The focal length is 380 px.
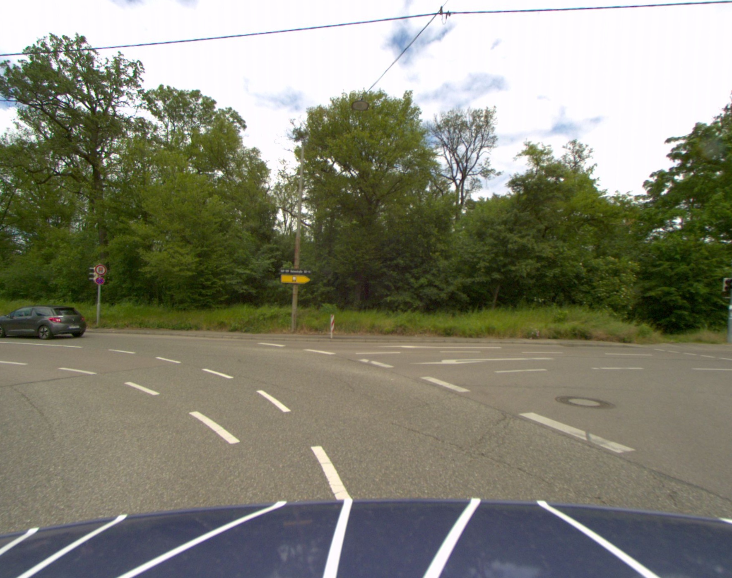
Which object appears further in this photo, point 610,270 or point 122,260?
point 122,260

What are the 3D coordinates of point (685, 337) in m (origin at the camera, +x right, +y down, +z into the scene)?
(16.76, 2.61, 20.55)

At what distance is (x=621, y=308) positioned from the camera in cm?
2028

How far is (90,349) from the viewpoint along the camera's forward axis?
13316 mm

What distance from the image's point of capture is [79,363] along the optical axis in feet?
34.1

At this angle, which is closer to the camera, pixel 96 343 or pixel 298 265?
pixel 96 343

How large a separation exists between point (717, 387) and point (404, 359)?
24.0ft

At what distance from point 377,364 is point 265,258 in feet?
50.2

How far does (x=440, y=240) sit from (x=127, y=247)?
21188 mm

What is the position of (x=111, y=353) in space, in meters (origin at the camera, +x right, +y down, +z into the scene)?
(-8.72, 2.22, 12.35)

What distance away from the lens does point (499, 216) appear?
22.3 m

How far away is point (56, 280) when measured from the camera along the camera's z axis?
26475 millimetres

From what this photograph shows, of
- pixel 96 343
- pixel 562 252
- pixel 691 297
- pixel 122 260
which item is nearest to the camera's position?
pixel 96 343

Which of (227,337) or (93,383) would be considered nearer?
(93,383)

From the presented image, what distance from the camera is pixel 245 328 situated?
61.3 feet

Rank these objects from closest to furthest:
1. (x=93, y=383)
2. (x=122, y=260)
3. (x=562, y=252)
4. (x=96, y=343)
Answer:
(x=93, y=383) → (x=96, y=343) → (x=562, y=252) → (x=122, y=260)

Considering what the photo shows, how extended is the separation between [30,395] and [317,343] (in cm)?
1015

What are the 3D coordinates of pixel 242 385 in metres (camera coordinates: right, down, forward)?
(-2.66, 2.07, 7.83)

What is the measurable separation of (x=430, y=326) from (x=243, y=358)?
389 inches

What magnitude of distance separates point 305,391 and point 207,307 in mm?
16485

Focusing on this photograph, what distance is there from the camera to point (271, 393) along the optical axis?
711 centimetres

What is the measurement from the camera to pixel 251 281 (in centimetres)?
2309

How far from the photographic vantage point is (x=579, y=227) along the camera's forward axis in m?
23.7
